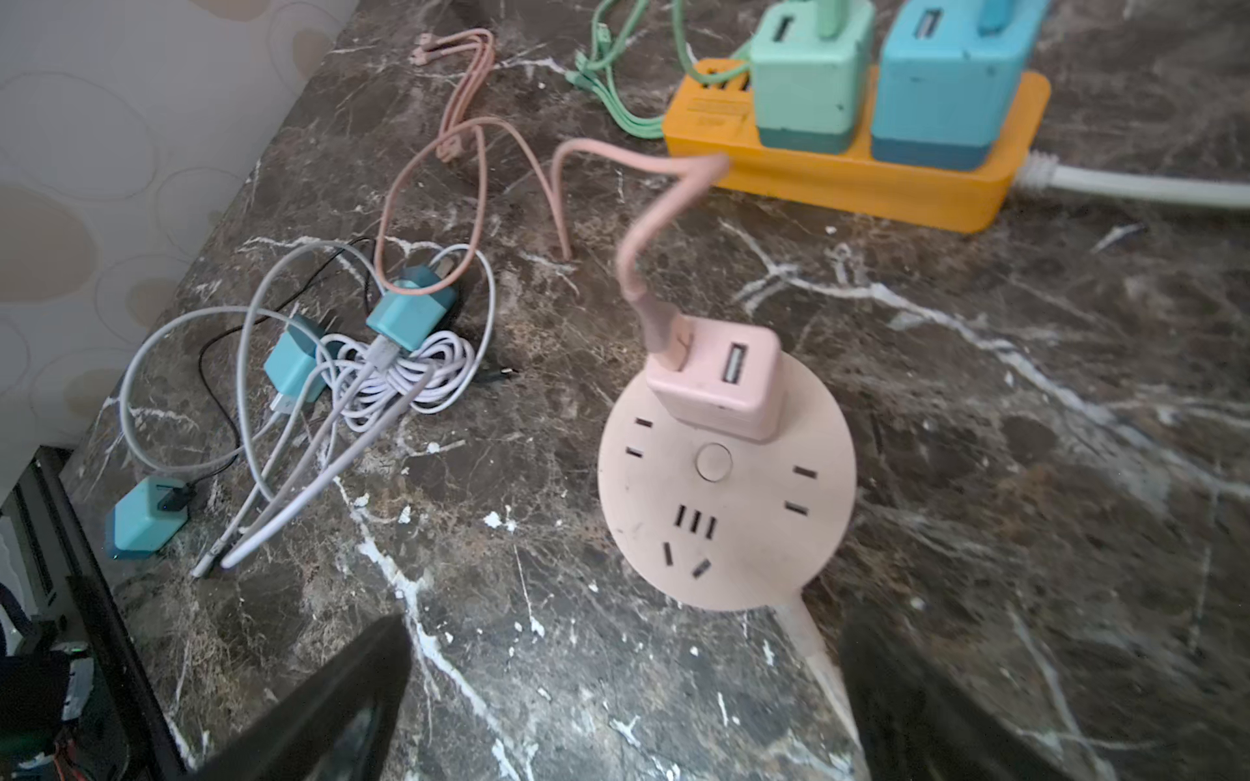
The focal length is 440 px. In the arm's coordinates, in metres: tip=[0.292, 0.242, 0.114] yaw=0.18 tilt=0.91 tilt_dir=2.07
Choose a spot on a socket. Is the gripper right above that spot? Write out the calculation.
Socket: pixel (726, 513)
Where the gripper would land: (697, 608)
Error right in the picture ~ 0.014 m
Error up in the picture ~ 0.030 m
Picture right, in the arm's axes = (cos(yaw), sin(yaw)) = (cos(0.18), sin(0.18)) = (0.984, 0.179)
Picture up, in the arm's axes = (-sin(yaw), cos(yaw)) = (-0.179, 0.984)
Move = error right * picture right + error up * picture up = 0.014 * (0.984, 0.179) + 0.030 * (-0.179, 0.984) = (0.008, 0.032) m
Target = tip + move = (0.292, 0.242) + (0.008, 0.032) = (0.300, 0.274) m
Length of the move = sqrt(0.008**2 + 0.032**2) = 0.033 m
Lined up (within 0.02 m)? 0.033 >= 0.02, so no
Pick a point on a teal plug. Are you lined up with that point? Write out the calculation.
Teal plug: pixel (814, 36)
Where the gripper would land: (697, 608)
Error right in the picture ~ 0.066 m
Error up in the picture ~ 0.180 m
Picture right, in the arm's axes = (cos(yaw), sin(yaw)) = (cos(0.18), sin(0.18)) = (0.984, 0.179)
Picture up, in the arm's axes = (-sin(yaw), cos(yaw)) = (-0.179, 0.984)
Move = error right * picture right + error up * picture up = 0.066 * (0.984, 0.179) + 0.180 * (-0.179, 0.984) = (0.033, 0.189) m
Target = tip + move = (0.292, 0.242) + (0.033, 0.189) = (0.325, 0.431) m
Length of the move = sqrt(0.033**2 + 0.189**2) = 0.192 m
Lined up (within 0.02 m)? 0.192 >= 0.02, so no
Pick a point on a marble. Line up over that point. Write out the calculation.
Marble: pixel (1026, 356)
Where the gripper would land: (697, 608)
Error right in the picture ~ 0.129 m
Error up in the picture ~ 0.083 m
Picture right, in the arm's axes = (cos(yaw), sin(yaw)) = (cos(0.18), sin(0.18)) = (0.984, 0.179)
Picture up, in the arm's axes = (-sin(yaw), cos(yaw)) = (-0.179, 0.984)
Move = error right * picture right + error up * picture up = 0.129 * (0.984, 0.179) + 0.083 * (-0.179, 0.984) = (0.112, 0.105) m
Target = tip + move = (0.292, 0.242) + (0.112, 0.105) = (0.404, 0.347) m
Length of the move = sqrt(0.112**2 + 0.105**2) = 0.154 m
Lined up before the move (within 0.02 m)? 0.154 >= 0.02, so no
